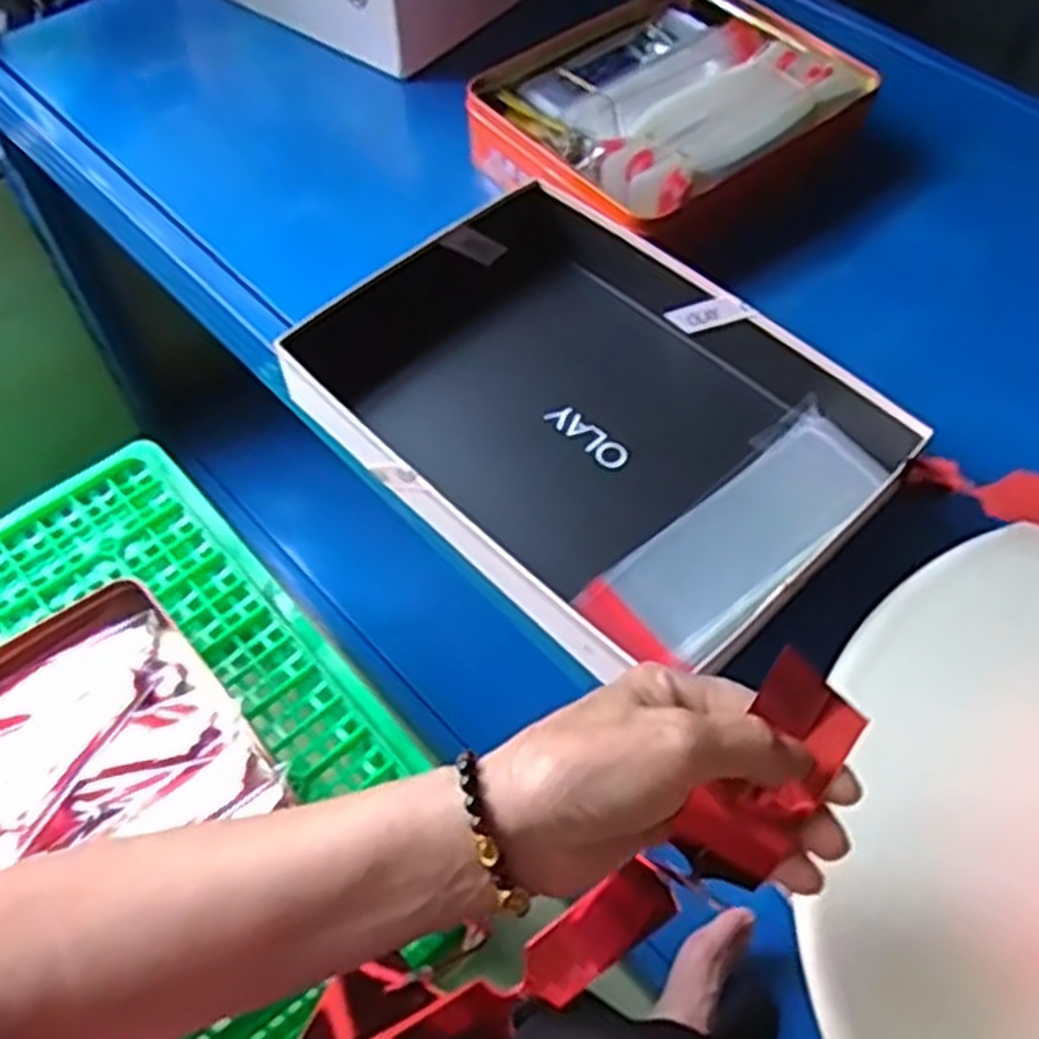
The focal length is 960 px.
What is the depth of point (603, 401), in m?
0.54
